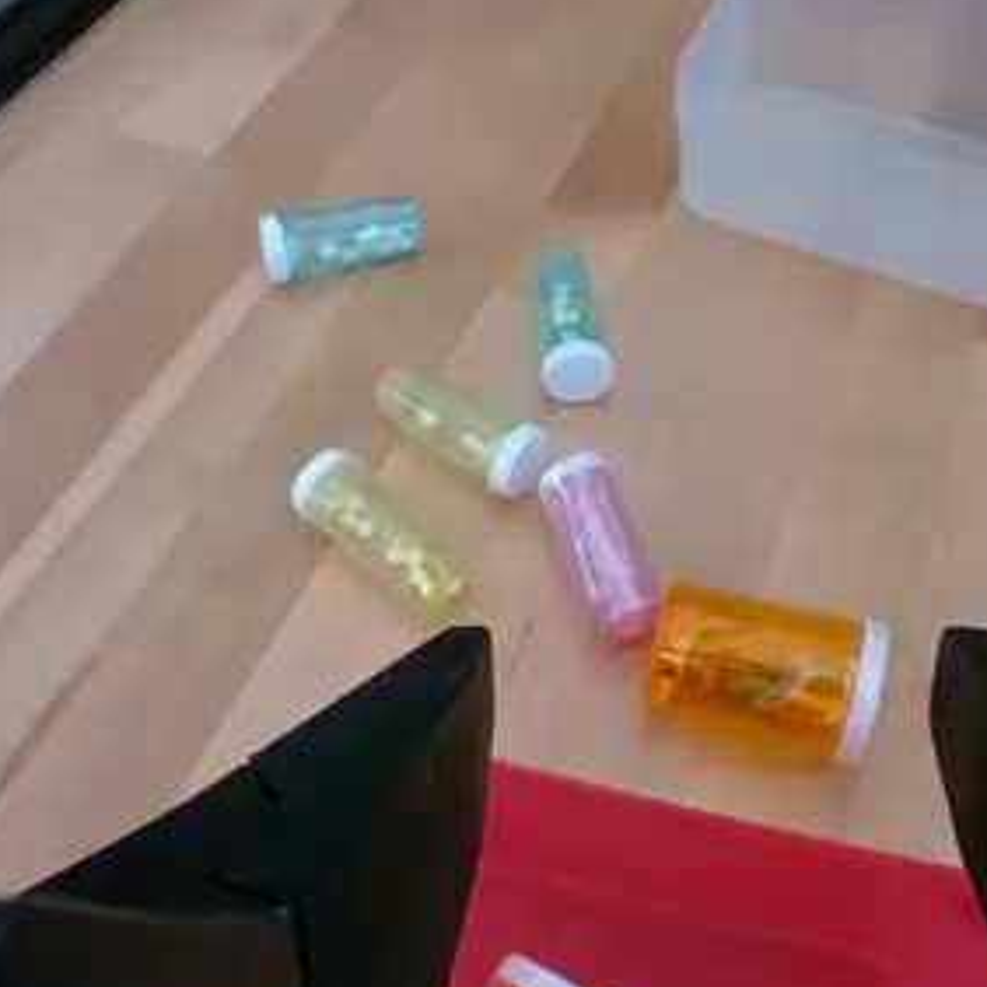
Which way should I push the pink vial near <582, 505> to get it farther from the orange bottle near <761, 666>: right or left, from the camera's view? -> left
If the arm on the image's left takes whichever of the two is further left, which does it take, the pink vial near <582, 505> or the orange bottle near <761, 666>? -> the pink vial
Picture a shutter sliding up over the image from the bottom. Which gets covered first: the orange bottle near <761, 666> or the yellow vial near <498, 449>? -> the orange bottle
